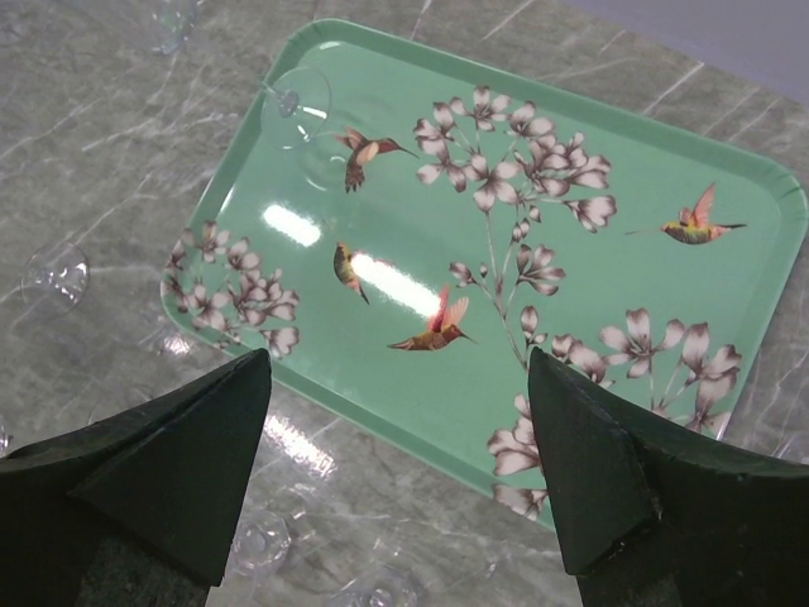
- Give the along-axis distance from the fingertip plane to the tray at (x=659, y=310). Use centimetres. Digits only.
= 14.9
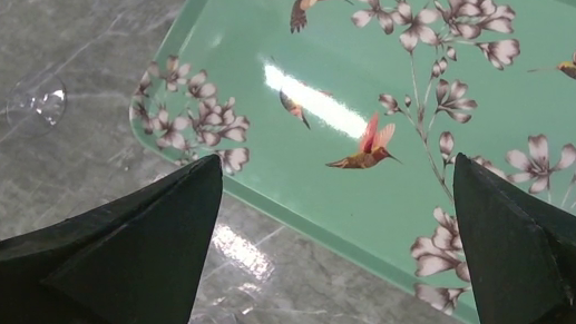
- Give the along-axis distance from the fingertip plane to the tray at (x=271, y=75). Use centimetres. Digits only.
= 22.6
